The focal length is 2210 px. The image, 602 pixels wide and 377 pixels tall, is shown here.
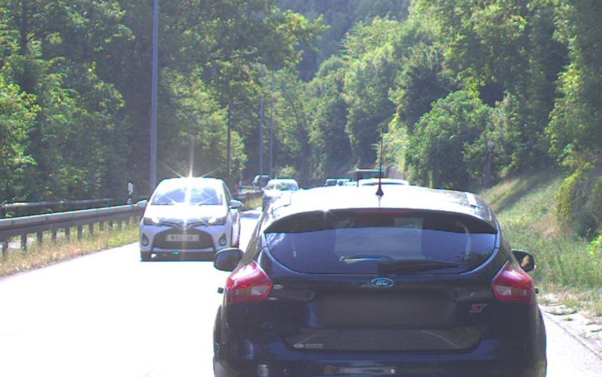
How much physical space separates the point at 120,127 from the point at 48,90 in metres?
12.8

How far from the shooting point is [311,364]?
1103 cm

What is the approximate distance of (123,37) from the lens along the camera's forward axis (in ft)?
252

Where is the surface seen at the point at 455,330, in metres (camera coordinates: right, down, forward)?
(0.77, 0.71, 11.02)

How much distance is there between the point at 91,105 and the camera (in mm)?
70691

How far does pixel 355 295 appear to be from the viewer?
1106cm

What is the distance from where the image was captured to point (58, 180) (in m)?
61.6

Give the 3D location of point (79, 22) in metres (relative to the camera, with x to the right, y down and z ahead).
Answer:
(-7.53, -5.63, 75.78)

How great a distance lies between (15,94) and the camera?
180 feet

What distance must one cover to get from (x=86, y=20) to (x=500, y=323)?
6630 cm

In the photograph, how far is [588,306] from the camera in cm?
2590

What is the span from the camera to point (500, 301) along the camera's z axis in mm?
11062

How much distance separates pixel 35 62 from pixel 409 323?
179 feet

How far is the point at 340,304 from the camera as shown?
11.1 meters

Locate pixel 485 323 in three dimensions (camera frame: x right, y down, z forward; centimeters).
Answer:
(92, 68, 1109)

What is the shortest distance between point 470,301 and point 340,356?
71 centimetres
